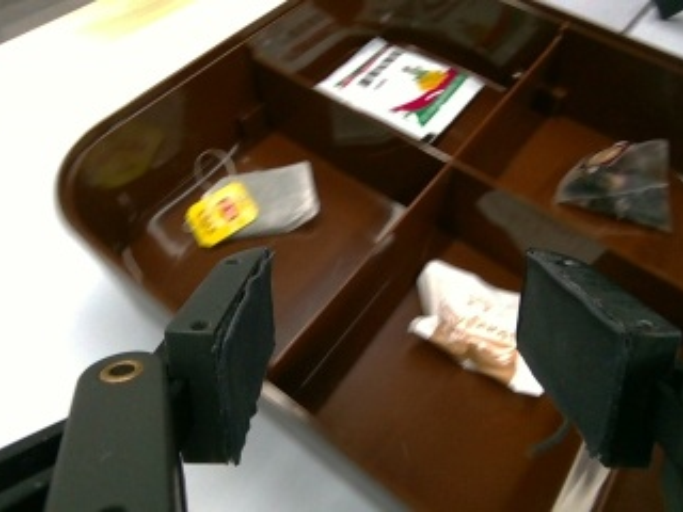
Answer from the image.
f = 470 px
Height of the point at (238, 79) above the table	3.5 centimetres
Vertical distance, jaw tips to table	10.0 centimetres
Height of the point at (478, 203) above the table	3.0 centimetres
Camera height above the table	20.1 centimetres
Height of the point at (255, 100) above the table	1.7 centimetres
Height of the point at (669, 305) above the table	3.2 centimetres
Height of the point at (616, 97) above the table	2.0 centimetres
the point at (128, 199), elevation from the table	2.0 centimetres
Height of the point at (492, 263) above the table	0.0 centimetres
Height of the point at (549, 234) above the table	3.4 centimetres
